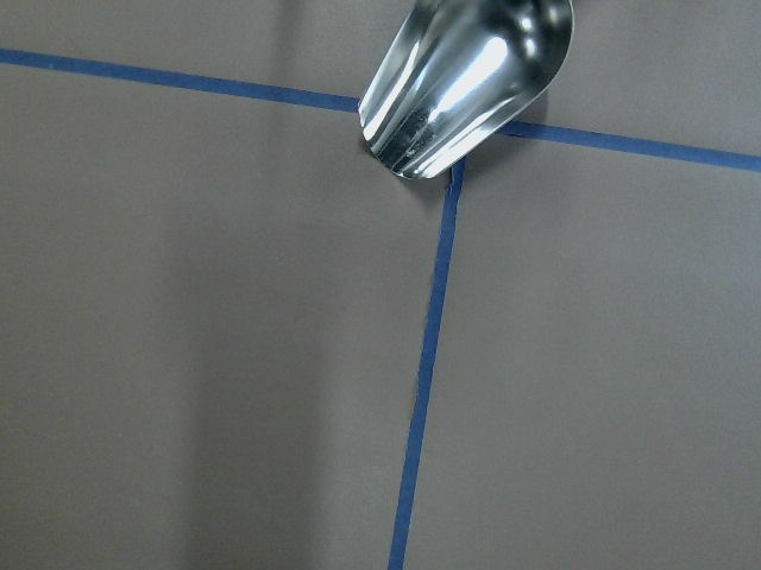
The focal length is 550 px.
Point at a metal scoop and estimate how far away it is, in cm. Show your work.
Position in the image: (466, 64)
Endpoints: (395, 38), (523, 109)
Apparent span = sqrt((523 - 395)^2 + (109 - 38)^2) = 146 px
Physical span ≈ 9.1 cm
Depth = focal length * physical span / apparent span = 550 * 9.1 / 146 = 34.3 cm
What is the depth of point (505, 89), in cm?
34.3
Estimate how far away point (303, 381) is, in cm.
37.5
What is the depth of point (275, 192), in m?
0.374
